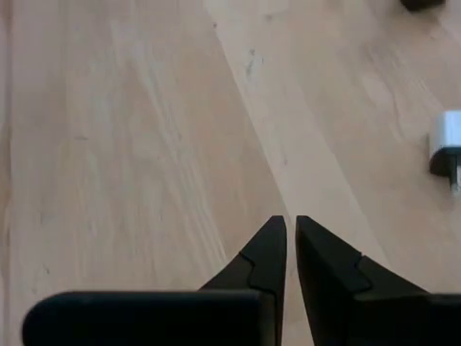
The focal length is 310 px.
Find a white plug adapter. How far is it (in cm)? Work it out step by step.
Pixel: (459, 143)
Opposite edges: (459, 110), (459, 190)
Span in pixels = 190 - 110 = 80 px
Physical span ≈ 5.2 cm
Depth = focal length · physical span / span in pixels = 310 · 5.2 / 80 = 20.1 cm
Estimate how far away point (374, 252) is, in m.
0.19
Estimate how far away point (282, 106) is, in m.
0.24
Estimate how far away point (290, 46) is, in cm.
27.0
